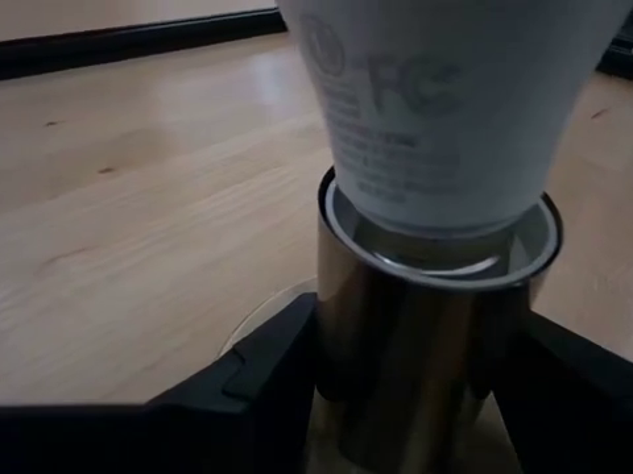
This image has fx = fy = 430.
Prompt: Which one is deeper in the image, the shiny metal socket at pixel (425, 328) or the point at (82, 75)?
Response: point at (82, 75)

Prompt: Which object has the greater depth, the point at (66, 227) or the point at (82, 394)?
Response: point at (66, 227)

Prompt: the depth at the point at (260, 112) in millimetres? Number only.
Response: 272

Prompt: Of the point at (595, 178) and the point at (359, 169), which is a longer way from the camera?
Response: point at (595, 178)

